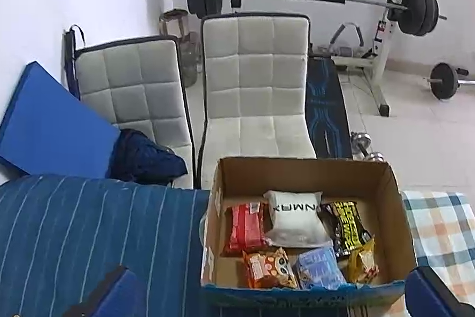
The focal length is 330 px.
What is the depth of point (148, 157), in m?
1.046
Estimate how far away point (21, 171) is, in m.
0.658
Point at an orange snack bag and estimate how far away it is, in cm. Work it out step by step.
Location: (270, 268)
Edges: (244, 274), (290, 268)
Apparent size = sqrt((290 - 244)^2 + (274 - 268)^2) = 46 px
Real size: about 7.8 cm
Distance = focal length * real size / apparent size = 330 * 7.8 / 46 = 56.0 cm
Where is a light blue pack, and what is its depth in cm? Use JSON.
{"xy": [317, 268], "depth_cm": 54.4}
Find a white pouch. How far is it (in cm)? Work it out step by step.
Location: (297, 217)
Edges: (297, 193), (299, 248)
Apparent size = sqrt((299 - 297)^2 + (248 - 193)^2) = 55 px
Real size: about 10.4 cm
Distance = focal length * real size / apparent size = 330 * 10.4 / 55 = 62.4 cm
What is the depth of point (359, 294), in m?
0.476
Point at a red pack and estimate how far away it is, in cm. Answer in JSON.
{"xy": [245, 229], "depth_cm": 58.4}
